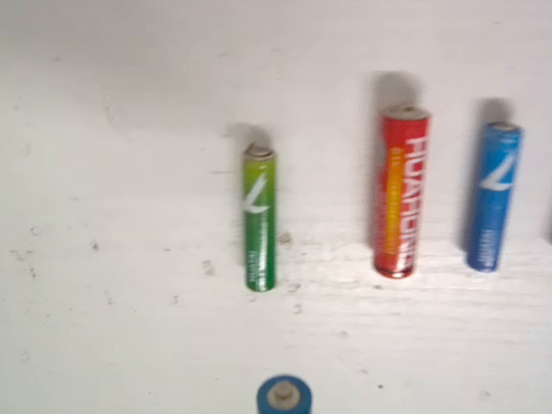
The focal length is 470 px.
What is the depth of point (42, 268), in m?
0.16
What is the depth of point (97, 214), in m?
0.15
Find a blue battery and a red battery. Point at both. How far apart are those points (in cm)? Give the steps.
Blue battery: at (501, 139), depth ≈ 13.2 cm
Red battery: at (403, 119), depth ≈ 12.6 cm
Gap in the image plane ≈ 2.9 cm
Depth gap = 13.2 − 12.6 = 0.6 cm
Distance = √(gap in the image plane² + depth gap²) = √(2.9² + 0.6²) = 3.0 cm
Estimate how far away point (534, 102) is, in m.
0.14
